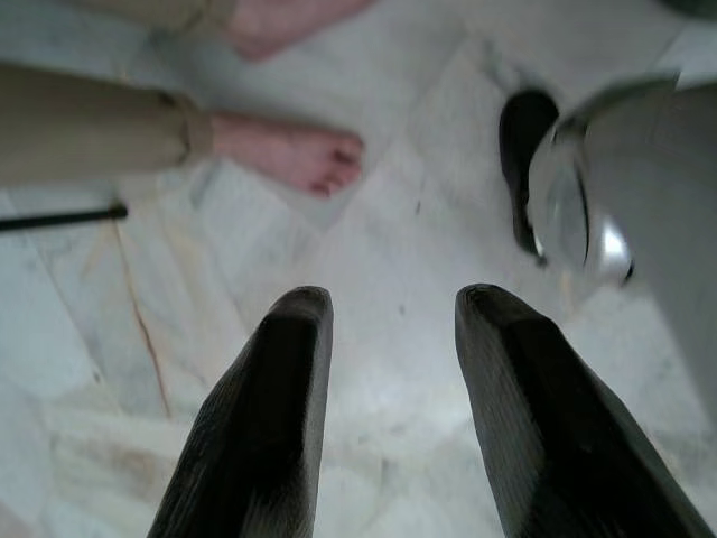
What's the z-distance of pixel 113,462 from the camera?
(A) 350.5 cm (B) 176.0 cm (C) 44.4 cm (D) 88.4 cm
D
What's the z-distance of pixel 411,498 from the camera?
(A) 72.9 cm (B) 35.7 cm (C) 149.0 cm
A
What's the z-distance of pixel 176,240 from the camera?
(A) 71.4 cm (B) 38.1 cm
A
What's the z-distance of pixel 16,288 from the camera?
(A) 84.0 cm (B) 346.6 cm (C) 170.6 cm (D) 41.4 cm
A
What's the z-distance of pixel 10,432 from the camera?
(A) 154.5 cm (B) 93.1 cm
B
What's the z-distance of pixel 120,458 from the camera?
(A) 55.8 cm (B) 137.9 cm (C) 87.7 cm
C
